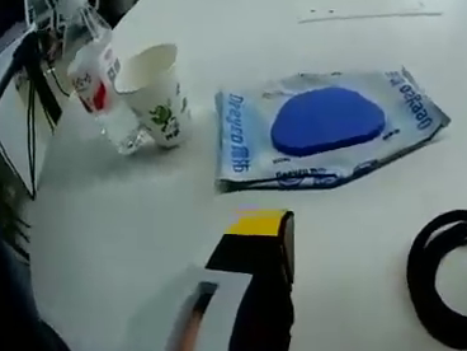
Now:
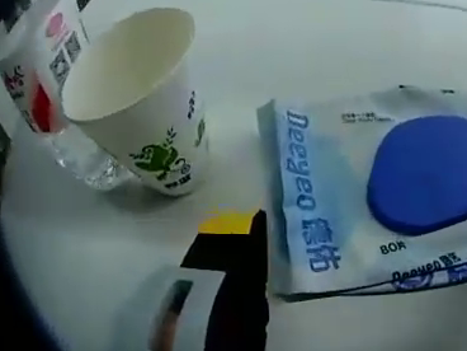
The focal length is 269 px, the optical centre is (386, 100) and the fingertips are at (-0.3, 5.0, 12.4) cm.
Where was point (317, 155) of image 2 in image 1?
[246, 116]
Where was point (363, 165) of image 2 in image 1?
[270, 119]
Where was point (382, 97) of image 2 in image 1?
[288, 81]
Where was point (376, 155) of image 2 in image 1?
[278, 114]
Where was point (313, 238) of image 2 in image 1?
[237, 155]
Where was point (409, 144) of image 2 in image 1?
[301, 107]
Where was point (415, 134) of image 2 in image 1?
[306, 100]
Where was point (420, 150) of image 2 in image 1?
[309, 109]
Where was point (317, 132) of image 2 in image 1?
[248, 104]
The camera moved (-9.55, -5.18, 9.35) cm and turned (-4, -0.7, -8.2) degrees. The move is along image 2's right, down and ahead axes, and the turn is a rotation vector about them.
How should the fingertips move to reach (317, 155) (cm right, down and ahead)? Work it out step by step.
In image 1: (246, 116)
Lens distortion: large, but it mostly cancels out here
Corrected for the turn = (246, 116) rotated by (4, 0.7, 8.2) degrees = (251, 77)
Parallax in y = 77 - 155 = -78 px
Pixels from centre = 77 - 100 = -23 px
Depth = (focal length * move down - pixels from centre * move ahead) / parallax = (269 * (-5.18) - (-23) * 9.35) / (-78) = (-1393.42 - (-215.05)) / (-78) = -1178.37 / (-78) = 15.1 cm
Right of the camera ~ -4.0 cm
Down from the camera ~ 3.2 cm
Offset = (right, down, depth) - fingertips = (-4.0, 3.2, 15.1) - (-0.3, 5.0, 12.4) = (-3.7, -1.8, 2.7) cm
Between the fingers? no
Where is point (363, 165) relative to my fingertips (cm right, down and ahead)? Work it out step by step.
In image 1: (270, 119)
Lens distortion: too large to triangulate
Depth ~ 14.9 cm
Right of the camera = (x - centre x) * depth / focal length = (363 - 386) * 14.9 / 269 = -1.3 cm
Down from the camera = (y - centre y) * depth / focal length = (165 - 100) * 14.9 / 269 = 3.6 cm
Offset = (right, down, depth) - fingertips = (-1.3, 3.6, 14.9) - (-0.3, 5.0, 12.4) = (-1.0, -1.4, 2.5) cm
Between the fingers? no
